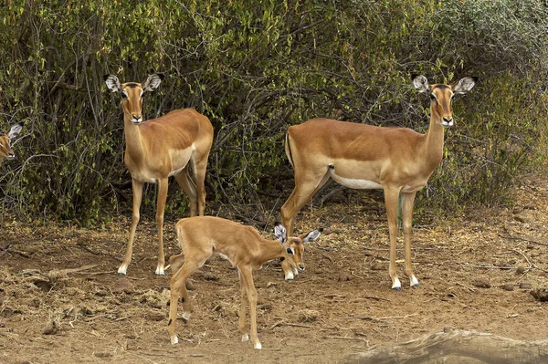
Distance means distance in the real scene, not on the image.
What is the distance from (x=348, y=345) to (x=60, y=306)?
7.51 ft

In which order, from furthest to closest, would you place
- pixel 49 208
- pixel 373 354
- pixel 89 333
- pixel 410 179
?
pixel 49 208
pixel 410 179
pixel 89 333
pixel 373 354

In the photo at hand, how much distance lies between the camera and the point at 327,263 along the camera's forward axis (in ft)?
53.7

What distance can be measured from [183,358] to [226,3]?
637 cm

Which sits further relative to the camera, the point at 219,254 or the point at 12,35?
the point at 12,35

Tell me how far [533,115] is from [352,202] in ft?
7.67

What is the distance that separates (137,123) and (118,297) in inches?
68.2

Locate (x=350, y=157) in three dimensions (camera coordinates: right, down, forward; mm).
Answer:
(629, -203, 15531)

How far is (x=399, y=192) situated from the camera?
49.6 ft

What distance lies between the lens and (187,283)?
1406 cm

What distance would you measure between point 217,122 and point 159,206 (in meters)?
3.73

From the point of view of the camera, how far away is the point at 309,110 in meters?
19.2

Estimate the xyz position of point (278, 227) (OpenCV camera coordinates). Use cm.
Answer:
(3, 29, 1187)

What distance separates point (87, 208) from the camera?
1827cm

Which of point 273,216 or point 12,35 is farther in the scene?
point 273,216

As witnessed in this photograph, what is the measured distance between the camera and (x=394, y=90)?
18141 mm

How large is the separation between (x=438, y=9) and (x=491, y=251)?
252cm

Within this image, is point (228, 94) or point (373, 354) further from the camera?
point (228, 94)

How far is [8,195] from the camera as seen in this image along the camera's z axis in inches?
690

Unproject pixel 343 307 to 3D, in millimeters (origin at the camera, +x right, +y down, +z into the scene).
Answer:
(500, 903, 13492)

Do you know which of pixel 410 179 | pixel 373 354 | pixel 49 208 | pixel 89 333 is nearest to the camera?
pixel 373 354

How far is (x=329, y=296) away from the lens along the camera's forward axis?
1410cm

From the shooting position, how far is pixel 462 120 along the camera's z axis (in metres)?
19.0
